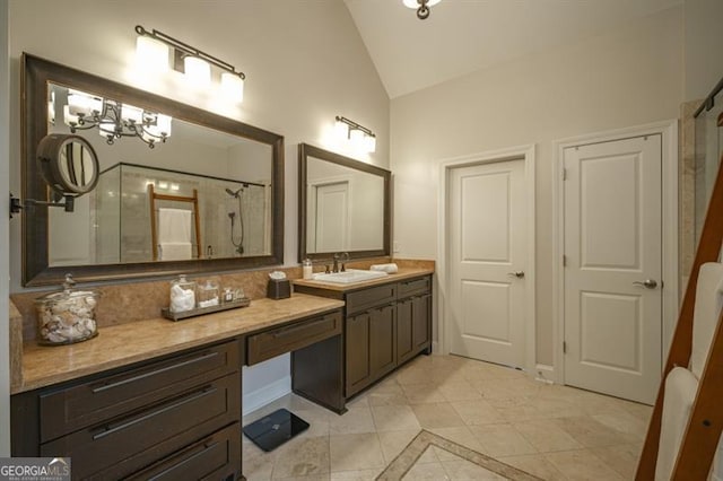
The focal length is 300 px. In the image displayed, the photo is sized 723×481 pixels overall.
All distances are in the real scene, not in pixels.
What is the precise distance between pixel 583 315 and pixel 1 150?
3.56 m

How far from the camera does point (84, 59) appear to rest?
1.49 metres

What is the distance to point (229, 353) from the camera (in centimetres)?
147

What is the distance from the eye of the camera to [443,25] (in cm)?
288

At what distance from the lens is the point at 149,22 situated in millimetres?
1703

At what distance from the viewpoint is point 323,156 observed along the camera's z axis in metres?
2.76

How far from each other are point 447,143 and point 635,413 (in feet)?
9.17

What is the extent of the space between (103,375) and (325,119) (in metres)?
2.44

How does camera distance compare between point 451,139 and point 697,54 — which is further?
point 451,139

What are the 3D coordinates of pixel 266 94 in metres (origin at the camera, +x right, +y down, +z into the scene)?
(-0.73, -1.12, 2.31)

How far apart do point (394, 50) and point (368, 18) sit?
390 millimetres

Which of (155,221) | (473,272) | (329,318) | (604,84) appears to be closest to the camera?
(155,221)

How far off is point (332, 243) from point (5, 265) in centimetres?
218

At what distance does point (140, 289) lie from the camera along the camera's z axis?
1.67m

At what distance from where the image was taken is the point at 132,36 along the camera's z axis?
1.64m

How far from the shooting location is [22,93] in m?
1.32

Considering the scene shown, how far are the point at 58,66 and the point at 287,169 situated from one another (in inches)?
54.0

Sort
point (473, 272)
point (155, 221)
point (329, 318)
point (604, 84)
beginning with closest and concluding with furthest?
1. point (155, 221)
2. point (329, 318)
3. point (604, 84)
4. point (473, 272)

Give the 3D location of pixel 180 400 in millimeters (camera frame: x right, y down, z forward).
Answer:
(-777, 685, 1298)

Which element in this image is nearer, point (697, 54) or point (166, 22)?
point (166, 22)

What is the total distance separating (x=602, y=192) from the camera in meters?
2.53

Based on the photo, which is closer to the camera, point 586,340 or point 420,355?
point 586,340

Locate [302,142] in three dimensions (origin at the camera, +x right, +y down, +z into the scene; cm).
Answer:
(-50, -83, 258)
